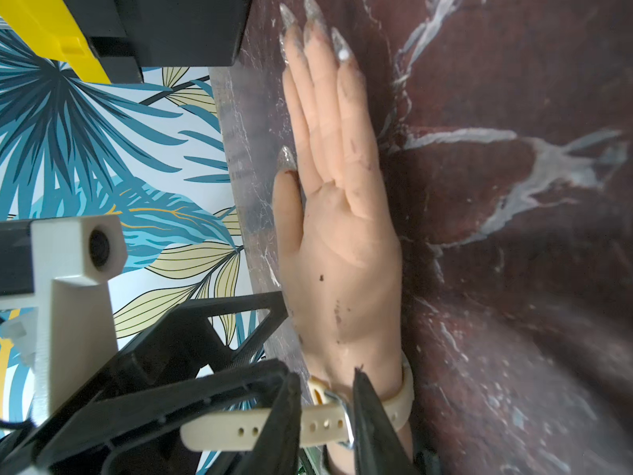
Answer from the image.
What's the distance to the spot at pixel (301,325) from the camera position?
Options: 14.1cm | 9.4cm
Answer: 14.1cm
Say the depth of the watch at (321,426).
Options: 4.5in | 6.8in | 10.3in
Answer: 4.5in
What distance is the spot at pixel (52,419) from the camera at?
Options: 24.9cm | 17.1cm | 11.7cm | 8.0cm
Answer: 11.7cm
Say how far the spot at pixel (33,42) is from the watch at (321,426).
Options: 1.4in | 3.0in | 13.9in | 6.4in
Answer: 13.9in
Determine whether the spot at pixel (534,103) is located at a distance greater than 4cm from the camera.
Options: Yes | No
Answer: Yes
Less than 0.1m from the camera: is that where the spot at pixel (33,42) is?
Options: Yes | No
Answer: No
